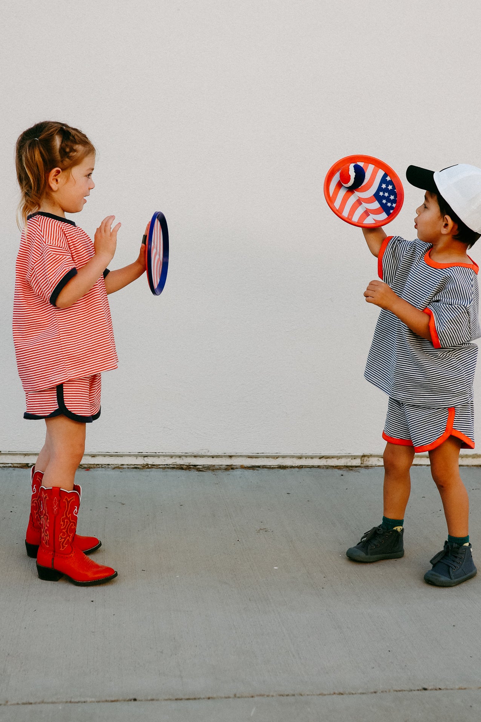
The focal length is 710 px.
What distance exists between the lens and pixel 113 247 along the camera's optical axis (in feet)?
7.61

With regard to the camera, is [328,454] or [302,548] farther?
[328,454]

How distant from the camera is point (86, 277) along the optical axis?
2.27 metres

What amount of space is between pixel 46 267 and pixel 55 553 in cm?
95

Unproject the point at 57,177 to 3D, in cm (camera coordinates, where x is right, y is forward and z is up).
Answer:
(-61, 238, 61)

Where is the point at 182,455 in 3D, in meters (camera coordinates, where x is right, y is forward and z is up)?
(-0.29, 3.63, -0.48)

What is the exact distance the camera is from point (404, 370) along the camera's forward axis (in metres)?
2.56

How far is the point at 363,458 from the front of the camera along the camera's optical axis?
3.77 metres

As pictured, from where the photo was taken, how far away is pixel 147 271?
2509 millimetres

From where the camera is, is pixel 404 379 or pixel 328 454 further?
pixel 328 454

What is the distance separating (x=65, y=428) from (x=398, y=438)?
120 cm

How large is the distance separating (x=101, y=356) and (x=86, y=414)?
202 mm

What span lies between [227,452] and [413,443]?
1325mm

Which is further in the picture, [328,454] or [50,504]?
[328,454]

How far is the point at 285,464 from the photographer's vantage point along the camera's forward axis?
3.71m

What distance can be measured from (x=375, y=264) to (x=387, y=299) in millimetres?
1339

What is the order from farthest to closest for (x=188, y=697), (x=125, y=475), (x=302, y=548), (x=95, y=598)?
1. (x=125, y=475)
2. (x=302, y=548)
3. (x=95, y=598)
4. (x=188, y=697)

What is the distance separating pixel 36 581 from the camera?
243cm

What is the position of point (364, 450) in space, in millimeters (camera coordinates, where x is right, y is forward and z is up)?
(652, 3766, -470)

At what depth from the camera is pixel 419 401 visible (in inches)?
99.4

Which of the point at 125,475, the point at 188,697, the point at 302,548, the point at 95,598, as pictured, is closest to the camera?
the point at 188,697

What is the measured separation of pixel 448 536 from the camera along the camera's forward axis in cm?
277

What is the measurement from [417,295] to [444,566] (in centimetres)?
97
